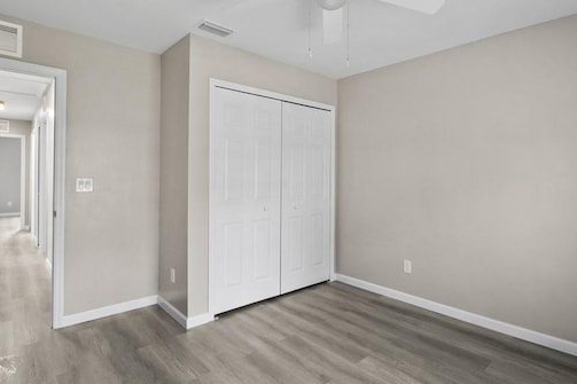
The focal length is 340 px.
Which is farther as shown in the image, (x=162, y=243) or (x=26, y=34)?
(x=162, y=243)

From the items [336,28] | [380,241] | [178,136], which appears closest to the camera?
[336,28]

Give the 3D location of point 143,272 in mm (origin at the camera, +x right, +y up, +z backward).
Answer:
(-1377, -768, -3386)

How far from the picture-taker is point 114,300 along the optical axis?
323 cm

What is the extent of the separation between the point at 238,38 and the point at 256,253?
2012mm

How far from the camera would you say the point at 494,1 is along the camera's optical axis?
2137mm

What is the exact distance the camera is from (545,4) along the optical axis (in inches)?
83.8

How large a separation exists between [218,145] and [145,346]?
1.69 meters

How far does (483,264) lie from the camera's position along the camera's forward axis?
2.80 meters

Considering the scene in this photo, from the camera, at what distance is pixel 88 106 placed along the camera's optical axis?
304cm

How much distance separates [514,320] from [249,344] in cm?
212

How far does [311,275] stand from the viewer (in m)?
3.90

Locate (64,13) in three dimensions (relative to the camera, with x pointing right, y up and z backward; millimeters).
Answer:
(-1643, 1326, -2576)

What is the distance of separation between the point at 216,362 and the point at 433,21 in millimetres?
2935

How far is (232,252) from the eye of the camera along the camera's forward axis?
3.21 metres

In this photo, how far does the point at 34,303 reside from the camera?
11.5 ft

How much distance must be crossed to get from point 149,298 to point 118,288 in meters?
0.31

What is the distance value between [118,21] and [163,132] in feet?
3.31

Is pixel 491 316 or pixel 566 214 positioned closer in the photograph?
pixel 566 214

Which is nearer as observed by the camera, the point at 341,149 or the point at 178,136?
the point at 178,136

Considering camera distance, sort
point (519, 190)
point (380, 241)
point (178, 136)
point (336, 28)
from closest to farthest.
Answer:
point (336, 28), point (519, 190), point (178, 136), point (380, 241)

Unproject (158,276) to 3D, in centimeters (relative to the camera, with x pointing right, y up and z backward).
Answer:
(-126, -83, -346)

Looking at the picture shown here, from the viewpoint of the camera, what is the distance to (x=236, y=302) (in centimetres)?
325
